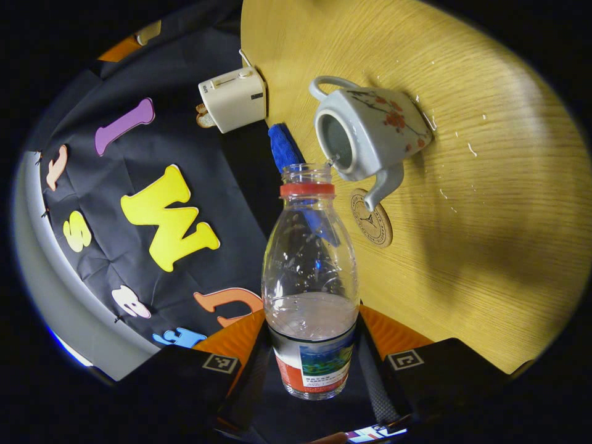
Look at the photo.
Distance of the glazed teapot at pixel x=369, y=132 relative to pixel x=227, y=208?
A. 1048 mm B. 566 mm C. 1942 mm D. 306 mm

B

Could you estimate how far the glazed teapot at pixel x=369, y=132 is from the camera?
A. 21 mm B. 95 mm C. 58 mm D. 35 mm

B

More than 57 mm between the camera and the wood-grain table at pixel x=476, y=203?
A. Yes B. No

A

